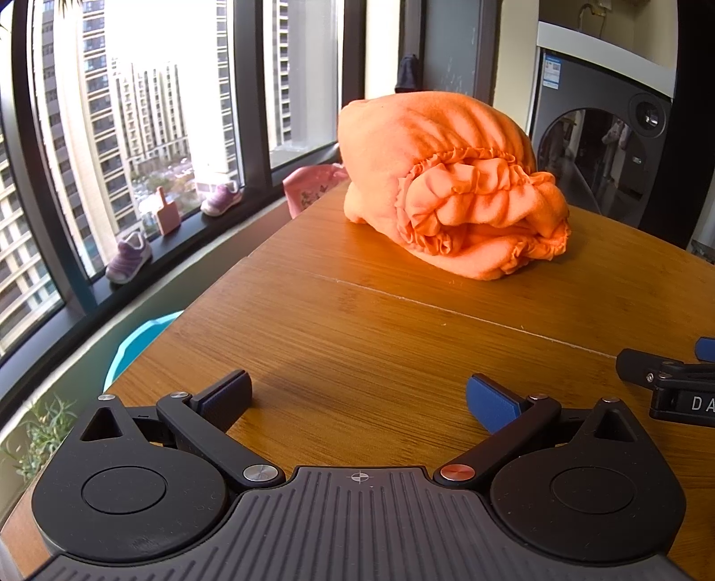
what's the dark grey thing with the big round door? a front-loading washer or dryer
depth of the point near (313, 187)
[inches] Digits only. 35.4
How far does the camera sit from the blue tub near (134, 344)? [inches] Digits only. 23.5
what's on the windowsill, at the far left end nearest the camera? it's a small shoe in a pinkish-purple colour.
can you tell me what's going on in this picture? a robot gripper is over a wooden table with a rolled-up bundle of cloth on it, next to big windows looking out on tall buildings.
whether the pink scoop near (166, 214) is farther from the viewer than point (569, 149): No.
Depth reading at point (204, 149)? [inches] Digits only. 37.3
